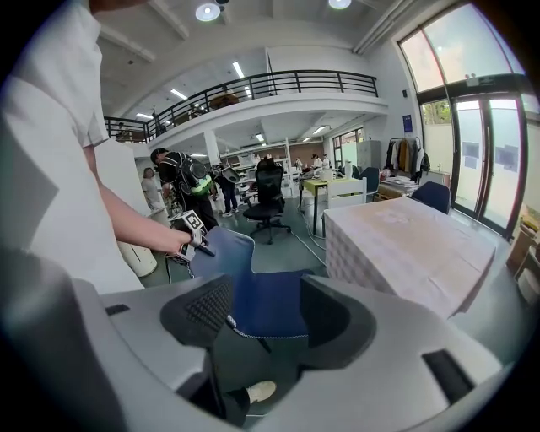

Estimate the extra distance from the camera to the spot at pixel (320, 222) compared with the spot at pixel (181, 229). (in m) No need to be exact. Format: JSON {"estimate_m": 1.7}
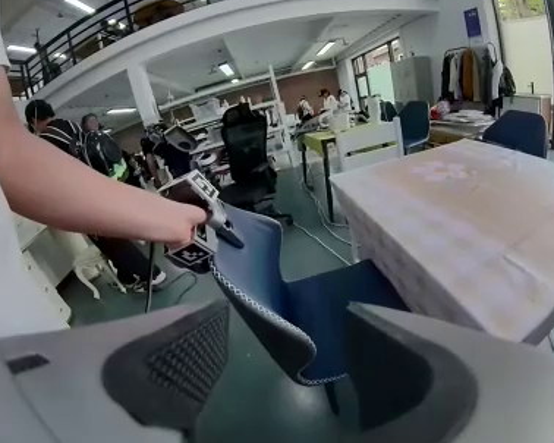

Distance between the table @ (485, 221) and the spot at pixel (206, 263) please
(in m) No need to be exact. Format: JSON {"estimate_m": 0.6}
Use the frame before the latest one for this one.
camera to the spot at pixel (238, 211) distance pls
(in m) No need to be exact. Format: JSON {"estimate_m": 3.4}
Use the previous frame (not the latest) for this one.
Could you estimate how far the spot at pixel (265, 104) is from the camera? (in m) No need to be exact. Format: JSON {"estimate_m": 2.6}
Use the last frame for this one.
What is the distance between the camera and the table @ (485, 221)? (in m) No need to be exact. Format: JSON {"estimate_m": 0.3}
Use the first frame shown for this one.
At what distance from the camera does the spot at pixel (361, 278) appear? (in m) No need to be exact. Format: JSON {"estimate_m": 0.4}
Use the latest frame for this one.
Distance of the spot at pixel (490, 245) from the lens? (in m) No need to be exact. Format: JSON {"estimate_m": 0.3}
